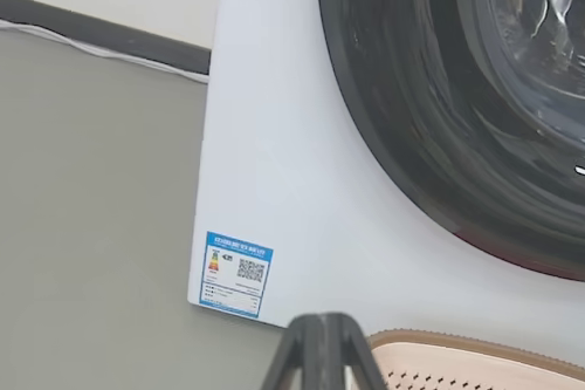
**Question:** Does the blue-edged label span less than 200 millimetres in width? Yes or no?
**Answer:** yes

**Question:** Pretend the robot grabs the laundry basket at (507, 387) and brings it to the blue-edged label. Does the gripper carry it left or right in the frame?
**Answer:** left

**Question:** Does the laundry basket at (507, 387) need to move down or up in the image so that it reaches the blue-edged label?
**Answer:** up

